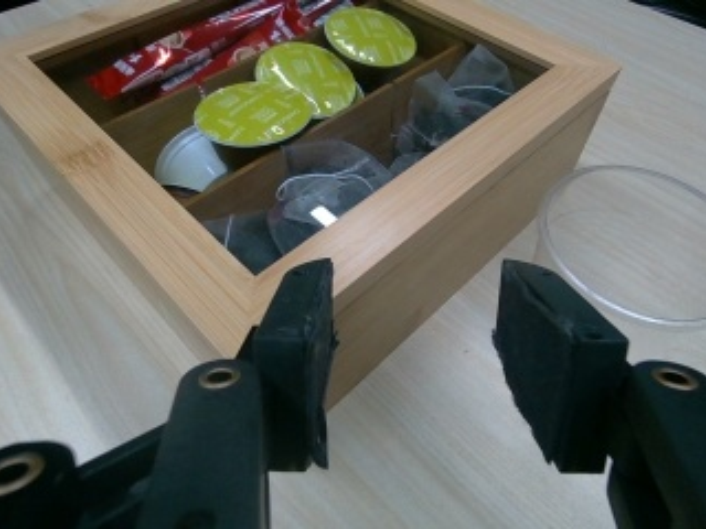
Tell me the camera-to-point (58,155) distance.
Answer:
8 in
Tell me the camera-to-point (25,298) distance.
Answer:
10 in
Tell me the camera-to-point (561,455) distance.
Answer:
3 in
